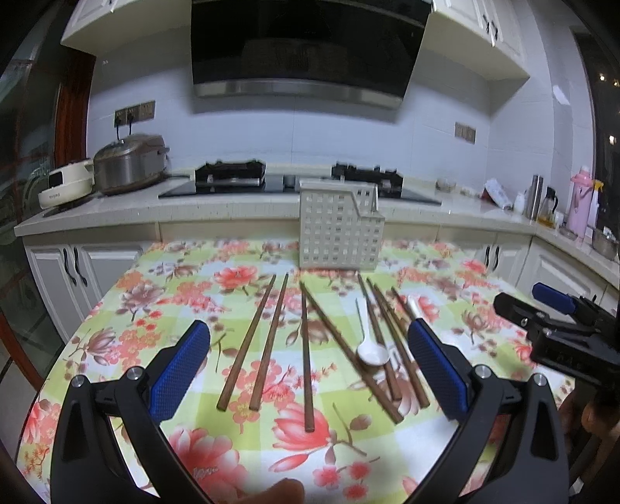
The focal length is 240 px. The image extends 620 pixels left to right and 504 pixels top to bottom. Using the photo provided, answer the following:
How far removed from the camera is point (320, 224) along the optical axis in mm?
386

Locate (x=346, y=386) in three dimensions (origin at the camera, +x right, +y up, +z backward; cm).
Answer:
(3.6, -12.8, -20.5)

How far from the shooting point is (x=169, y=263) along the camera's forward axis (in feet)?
1.350

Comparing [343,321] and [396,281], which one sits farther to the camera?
[396,281]

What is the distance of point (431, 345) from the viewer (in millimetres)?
85

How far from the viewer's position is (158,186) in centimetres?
74.0

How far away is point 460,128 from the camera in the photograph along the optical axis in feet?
3.367

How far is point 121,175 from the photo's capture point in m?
0.595

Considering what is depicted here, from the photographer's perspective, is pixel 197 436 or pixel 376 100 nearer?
pixel 197 436

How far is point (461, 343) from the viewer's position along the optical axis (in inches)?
9.96

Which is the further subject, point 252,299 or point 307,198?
point 307,198

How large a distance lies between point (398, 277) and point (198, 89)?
1.013m

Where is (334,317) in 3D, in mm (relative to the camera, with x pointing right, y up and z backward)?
(33, -82, -307)

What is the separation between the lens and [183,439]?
5.20 inches

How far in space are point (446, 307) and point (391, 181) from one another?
0.529 metres

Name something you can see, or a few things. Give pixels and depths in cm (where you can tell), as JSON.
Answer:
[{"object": "gas hob", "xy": [298, 180]}, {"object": "rice cooker", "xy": [130, 163], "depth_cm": 59.6}, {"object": "pink flask", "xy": [579, 204]}]

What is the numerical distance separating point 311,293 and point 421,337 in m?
0.268

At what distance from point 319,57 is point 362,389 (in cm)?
102.4
